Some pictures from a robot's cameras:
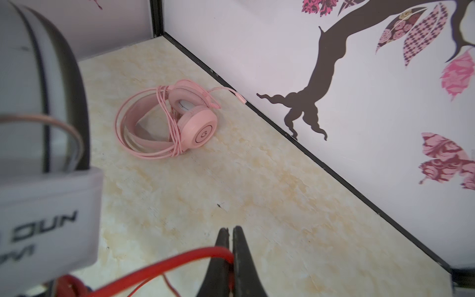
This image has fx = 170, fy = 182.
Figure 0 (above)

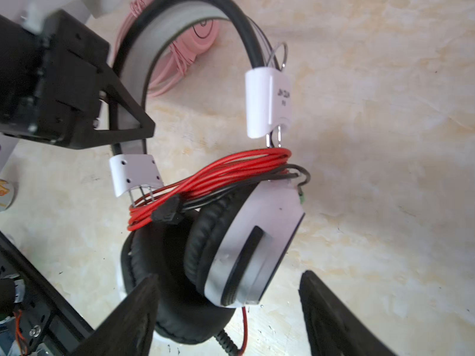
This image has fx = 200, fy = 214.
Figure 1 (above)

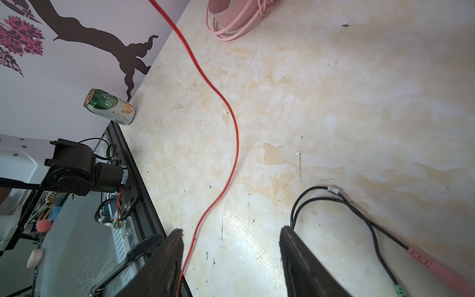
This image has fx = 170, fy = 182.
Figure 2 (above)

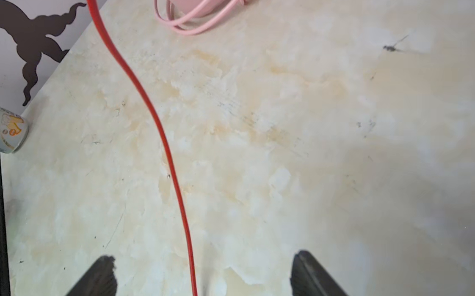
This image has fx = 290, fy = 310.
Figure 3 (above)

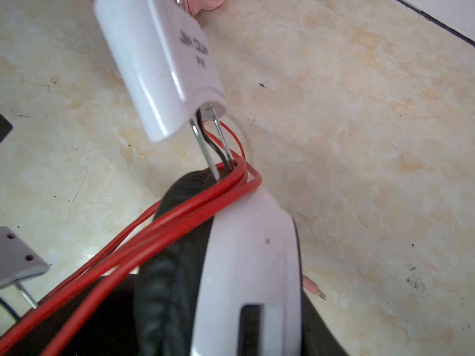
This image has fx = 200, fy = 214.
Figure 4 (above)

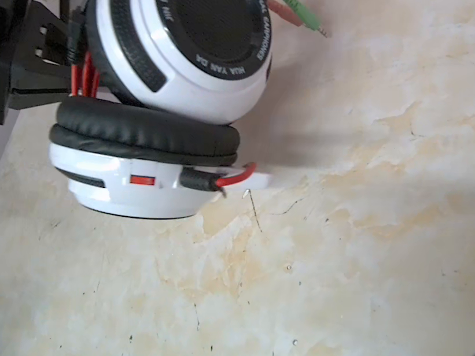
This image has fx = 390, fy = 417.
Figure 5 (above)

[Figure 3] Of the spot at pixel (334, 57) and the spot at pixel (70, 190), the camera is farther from the spot at pixel (70, 190).
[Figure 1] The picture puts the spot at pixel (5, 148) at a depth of 48.4cm.
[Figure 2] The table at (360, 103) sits 19.1cm from the camera.
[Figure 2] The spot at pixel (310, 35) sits 25.6cm from the camera.
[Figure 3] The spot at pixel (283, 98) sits 24.0cm from the camera.
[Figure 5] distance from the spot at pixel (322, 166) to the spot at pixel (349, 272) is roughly 6.6cm
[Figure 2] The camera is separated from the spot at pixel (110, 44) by 54.5cm.
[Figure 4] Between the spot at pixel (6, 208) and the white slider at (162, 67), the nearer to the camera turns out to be the white slider at (162, 67).
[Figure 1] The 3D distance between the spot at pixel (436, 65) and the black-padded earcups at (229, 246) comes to 34.7cm.
